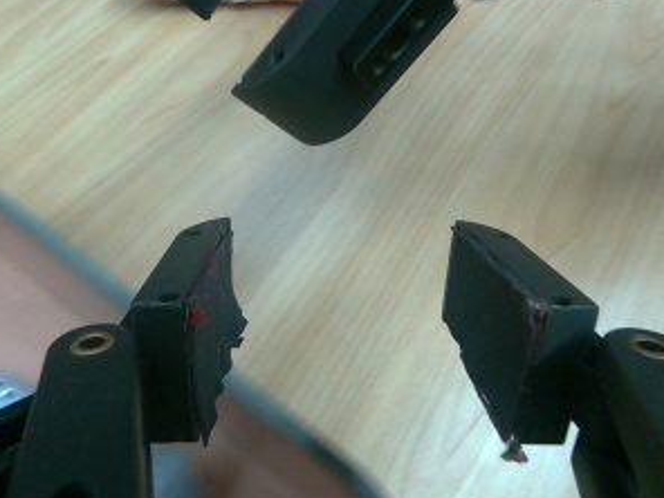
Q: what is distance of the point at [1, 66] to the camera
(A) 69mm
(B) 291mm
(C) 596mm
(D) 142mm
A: B
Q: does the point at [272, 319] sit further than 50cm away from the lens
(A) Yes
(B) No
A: B
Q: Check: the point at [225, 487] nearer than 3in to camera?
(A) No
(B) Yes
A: A
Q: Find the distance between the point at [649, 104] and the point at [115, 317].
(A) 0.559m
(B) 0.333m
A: B
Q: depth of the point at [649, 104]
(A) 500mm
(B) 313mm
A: B
